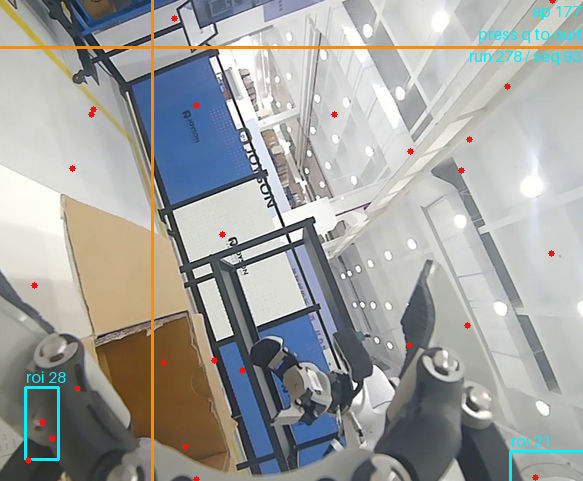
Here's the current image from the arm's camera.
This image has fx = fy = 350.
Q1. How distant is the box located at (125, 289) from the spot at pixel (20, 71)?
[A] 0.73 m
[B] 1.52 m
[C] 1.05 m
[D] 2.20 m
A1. [D] 2.20 m

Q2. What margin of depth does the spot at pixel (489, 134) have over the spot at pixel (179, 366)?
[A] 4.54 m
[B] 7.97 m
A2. [A] 4.54 m

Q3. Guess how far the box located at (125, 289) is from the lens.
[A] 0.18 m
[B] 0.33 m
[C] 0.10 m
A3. [B] 0.33 m

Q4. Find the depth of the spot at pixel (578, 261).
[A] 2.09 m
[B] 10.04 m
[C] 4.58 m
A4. [C] 4.58 m

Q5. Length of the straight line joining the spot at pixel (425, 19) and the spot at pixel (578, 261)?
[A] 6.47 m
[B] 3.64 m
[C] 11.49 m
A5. [B] 3.64 m

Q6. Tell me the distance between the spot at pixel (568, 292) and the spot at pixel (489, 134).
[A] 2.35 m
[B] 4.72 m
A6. [A] 2.35 m

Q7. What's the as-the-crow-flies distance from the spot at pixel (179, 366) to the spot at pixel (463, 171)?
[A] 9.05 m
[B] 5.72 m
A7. [B] 5.72 m

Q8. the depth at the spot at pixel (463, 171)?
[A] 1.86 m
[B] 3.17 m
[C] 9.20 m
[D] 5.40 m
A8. [D] 5.40 m

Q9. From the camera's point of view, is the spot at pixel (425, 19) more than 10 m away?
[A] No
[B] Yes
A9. [A] No

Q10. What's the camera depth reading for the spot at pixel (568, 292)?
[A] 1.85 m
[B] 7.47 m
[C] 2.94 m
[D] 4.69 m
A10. [D] 4.69 m

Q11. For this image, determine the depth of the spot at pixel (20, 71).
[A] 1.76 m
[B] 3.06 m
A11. [A] 1.76 m

